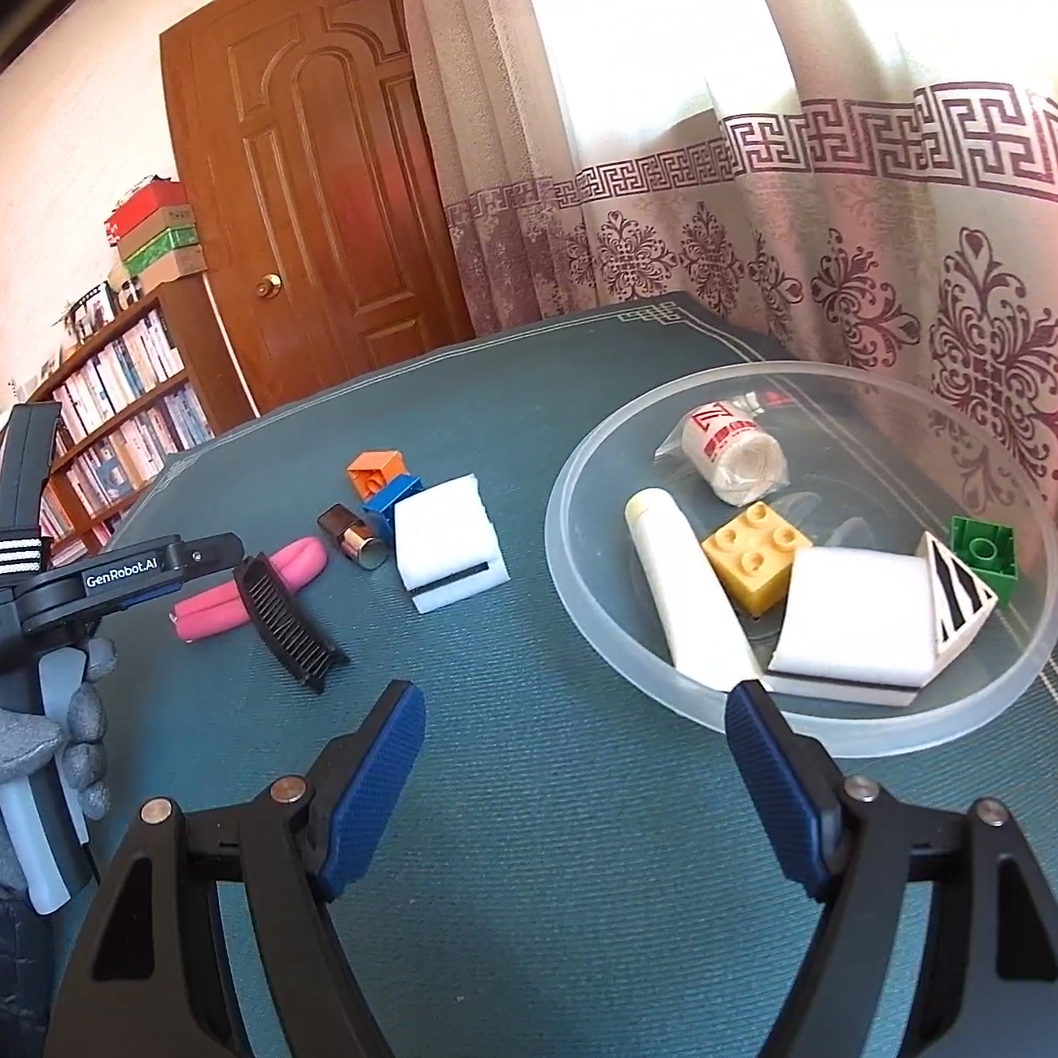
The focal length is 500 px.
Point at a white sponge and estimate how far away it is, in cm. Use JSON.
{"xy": [445, 541], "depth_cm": 21.7}
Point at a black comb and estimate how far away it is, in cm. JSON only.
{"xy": [291, 637], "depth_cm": 20.7}
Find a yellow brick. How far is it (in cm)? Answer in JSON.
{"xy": [753, 548], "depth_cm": 17.8}
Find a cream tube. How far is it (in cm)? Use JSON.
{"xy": [703, 630], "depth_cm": 16.0}
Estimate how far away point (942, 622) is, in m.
0.129
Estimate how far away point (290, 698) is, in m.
0.201
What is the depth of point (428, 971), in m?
0.110
